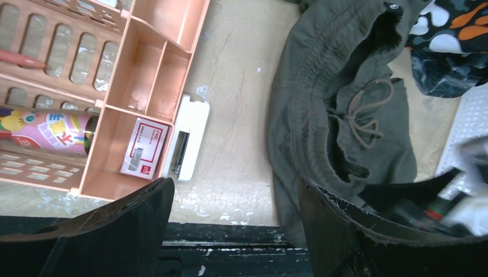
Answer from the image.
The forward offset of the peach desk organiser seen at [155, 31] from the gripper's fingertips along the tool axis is 15 cm.
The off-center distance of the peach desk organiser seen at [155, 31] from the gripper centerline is 8 cm left.
